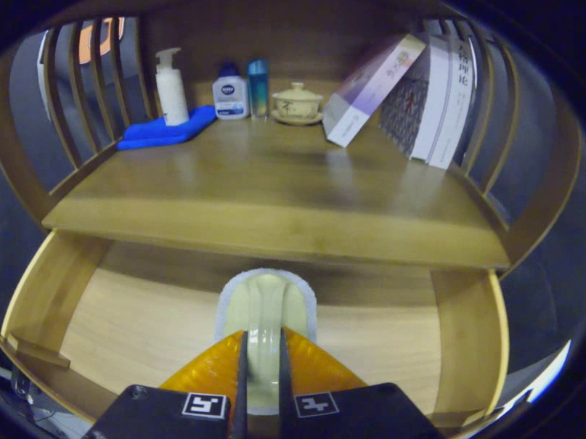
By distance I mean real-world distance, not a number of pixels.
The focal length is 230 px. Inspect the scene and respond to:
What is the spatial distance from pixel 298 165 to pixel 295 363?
0.714 ft

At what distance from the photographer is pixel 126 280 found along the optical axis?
24.2 centimetres

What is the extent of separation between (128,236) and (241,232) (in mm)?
100

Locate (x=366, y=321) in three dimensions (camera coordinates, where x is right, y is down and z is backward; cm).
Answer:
(8.6, 12.8, -23.0)

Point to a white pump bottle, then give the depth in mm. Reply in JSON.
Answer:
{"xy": [172, 87], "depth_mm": 291}

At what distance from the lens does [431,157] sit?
283 millimetres

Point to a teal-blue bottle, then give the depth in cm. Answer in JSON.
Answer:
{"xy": [257, 87], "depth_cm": 34.2}

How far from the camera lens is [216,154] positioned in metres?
0.271

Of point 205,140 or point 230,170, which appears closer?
point 230,170

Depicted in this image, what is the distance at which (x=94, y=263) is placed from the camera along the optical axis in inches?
9.44

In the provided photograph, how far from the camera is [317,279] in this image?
269 mm

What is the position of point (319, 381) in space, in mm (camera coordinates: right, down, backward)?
(14, 76, -74)

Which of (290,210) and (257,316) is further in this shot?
(290,210)

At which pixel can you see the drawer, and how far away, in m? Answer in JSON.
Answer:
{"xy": [136, 323], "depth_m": 0.202}

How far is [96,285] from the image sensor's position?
0.739 ft

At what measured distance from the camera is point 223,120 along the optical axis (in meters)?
0.383

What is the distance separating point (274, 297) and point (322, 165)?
0.179 metres

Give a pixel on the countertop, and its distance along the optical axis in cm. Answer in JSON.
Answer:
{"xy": [274, 191], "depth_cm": 21.3}

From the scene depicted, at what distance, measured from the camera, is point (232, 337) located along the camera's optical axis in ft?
0.390

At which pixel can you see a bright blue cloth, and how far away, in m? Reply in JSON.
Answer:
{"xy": [165, 130], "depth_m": 0.294}

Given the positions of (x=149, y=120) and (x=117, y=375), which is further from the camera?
(x=149, y=120)

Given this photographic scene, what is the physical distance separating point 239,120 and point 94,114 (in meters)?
0.261

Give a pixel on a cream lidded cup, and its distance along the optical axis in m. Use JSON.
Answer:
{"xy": [296, 102], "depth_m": 0.320}
